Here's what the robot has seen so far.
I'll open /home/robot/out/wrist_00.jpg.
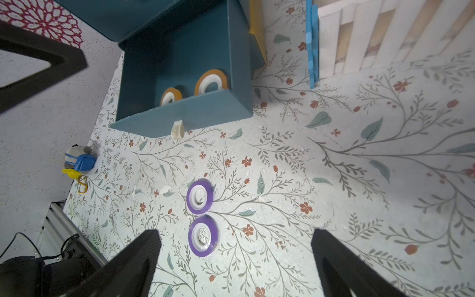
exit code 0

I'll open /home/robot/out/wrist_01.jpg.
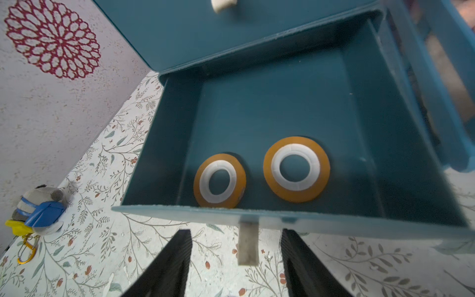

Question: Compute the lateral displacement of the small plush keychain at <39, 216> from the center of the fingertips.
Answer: Left by 37.9 cm.

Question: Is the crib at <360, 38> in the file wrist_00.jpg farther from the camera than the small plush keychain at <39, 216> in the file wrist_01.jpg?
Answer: Nope.

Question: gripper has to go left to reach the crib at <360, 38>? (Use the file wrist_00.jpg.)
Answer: Nope.

